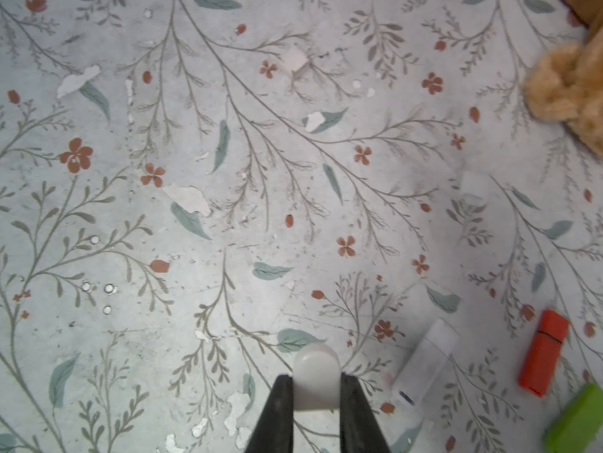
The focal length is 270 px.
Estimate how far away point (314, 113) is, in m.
0.192
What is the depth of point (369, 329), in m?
0.182
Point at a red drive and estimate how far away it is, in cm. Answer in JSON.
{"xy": [542, 353], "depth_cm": 18.9}
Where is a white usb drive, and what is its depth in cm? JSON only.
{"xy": [425, 363], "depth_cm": 17.5}
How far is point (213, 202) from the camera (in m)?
0.177
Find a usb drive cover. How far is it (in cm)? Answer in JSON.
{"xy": [316, 381], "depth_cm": 9.0}
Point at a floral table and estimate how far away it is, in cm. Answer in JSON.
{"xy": [183, 260], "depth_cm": 17.1}
